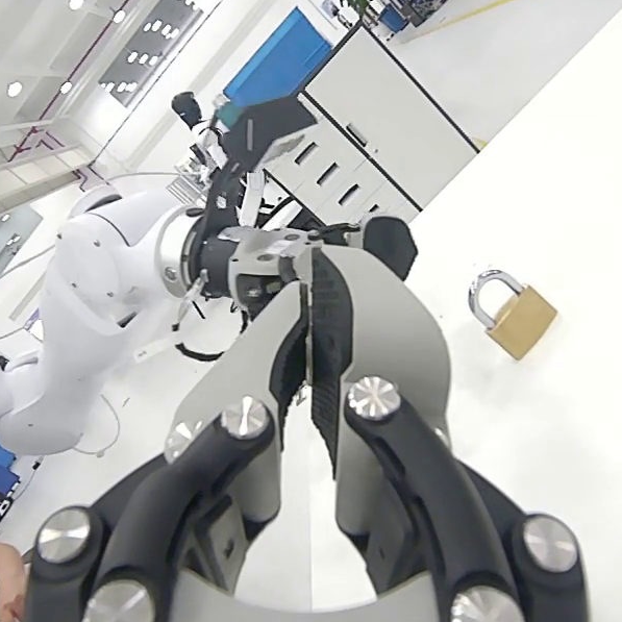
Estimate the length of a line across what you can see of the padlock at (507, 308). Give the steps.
True size ≈ 4.1 cm
Endpoints: (486, 332), (528, 286)
Size in the image = sqrt((528 - 486)^2 + (332 - 286)^2) = 62 px
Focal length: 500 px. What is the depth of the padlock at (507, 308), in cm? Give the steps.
Depth = focal length * true size / size in the image = 500 * 4.1 / 62 = 33.1 cm
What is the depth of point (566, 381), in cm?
29.6
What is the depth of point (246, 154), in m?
0.32
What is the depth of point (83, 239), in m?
0.39
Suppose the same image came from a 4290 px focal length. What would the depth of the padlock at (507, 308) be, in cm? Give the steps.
Depth = focal length * true size / size in the image = 4290 * 4.1 / 62 = 283.7 cm
